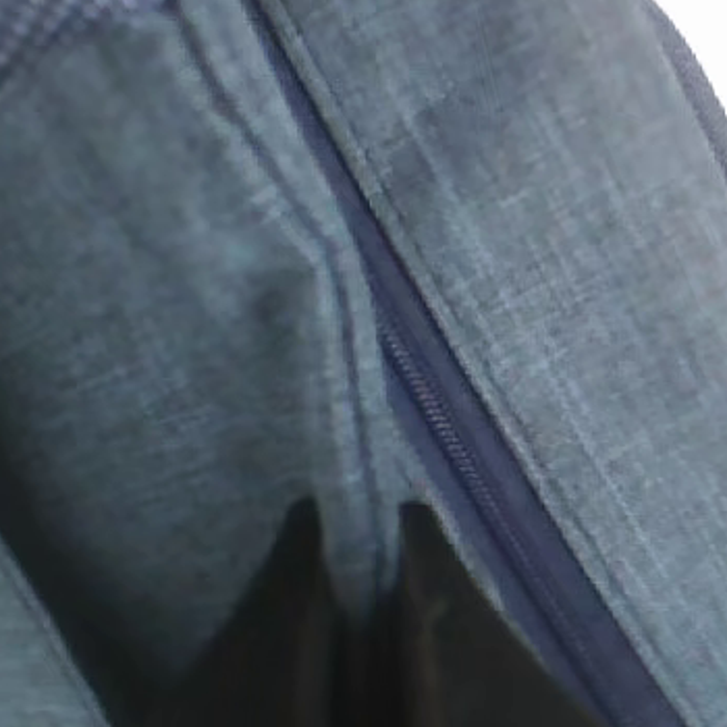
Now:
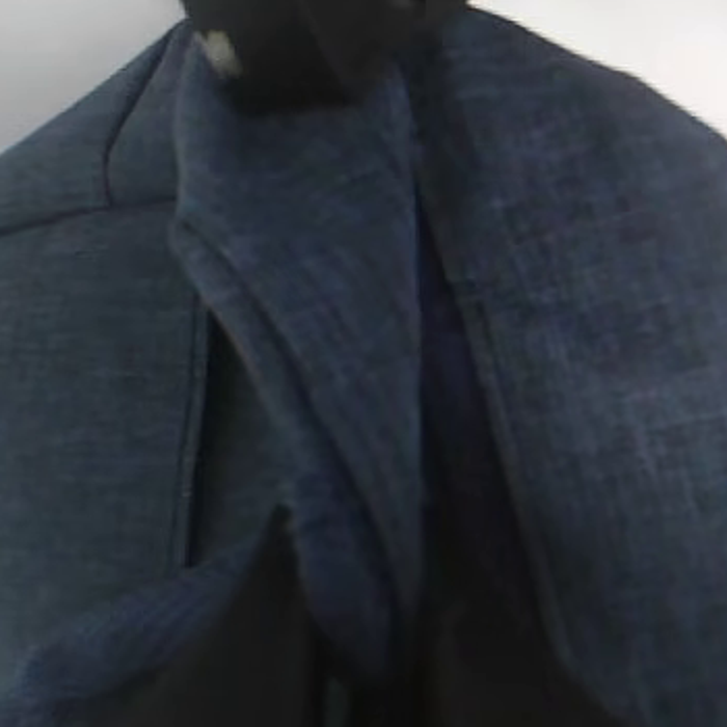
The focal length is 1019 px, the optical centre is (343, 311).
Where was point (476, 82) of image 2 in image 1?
out of view
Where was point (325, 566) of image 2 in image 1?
on the gripper
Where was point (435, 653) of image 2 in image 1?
on the gripper
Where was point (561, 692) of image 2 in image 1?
on the gripper
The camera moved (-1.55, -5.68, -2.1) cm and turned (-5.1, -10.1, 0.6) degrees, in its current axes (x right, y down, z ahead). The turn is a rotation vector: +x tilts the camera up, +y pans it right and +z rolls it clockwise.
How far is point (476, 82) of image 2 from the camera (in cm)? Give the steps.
Same point in image 1: out of view, so can't triangulate
Depth ≈ 12.7 cm
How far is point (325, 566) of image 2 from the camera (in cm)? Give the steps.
Same point in image 1: it moves with the camera, so can't triangulate
Depth ≈ 9.2 cm
